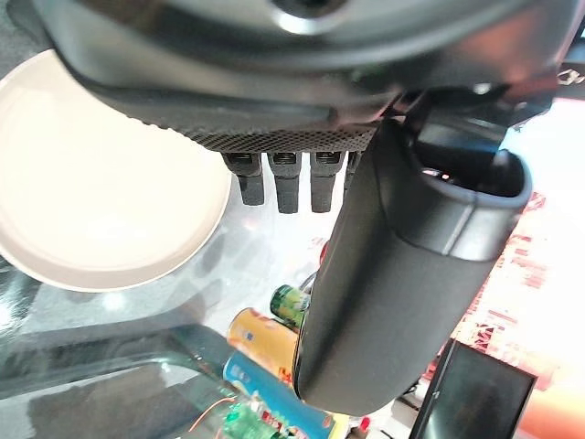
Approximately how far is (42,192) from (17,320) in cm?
11.6

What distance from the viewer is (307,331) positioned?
0.286 feet

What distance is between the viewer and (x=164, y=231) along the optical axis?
0.921 ft

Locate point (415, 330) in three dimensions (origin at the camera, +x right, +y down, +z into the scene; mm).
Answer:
(25, 23, 64)

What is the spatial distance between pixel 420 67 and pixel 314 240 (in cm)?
56.5

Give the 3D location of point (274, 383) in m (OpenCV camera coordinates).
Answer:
(-0.042, 0.208, 0.385)

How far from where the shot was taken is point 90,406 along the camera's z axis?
0.31 meters

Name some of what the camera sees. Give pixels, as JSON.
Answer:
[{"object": "plate", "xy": [101, 192]}]

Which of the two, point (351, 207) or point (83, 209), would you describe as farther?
point (83, 209)

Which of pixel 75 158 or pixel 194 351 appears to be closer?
pixel 75 158

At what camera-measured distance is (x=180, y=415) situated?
0.44 m

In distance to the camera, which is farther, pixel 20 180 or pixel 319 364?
pixel 20 180

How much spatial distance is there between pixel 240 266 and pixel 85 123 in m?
0.27

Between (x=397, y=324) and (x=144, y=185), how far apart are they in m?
0.25

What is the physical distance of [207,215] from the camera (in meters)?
0.32

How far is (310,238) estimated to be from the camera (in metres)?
0.59

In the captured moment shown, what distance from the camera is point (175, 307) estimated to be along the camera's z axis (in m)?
0.36

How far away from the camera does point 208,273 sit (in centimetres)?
38.2
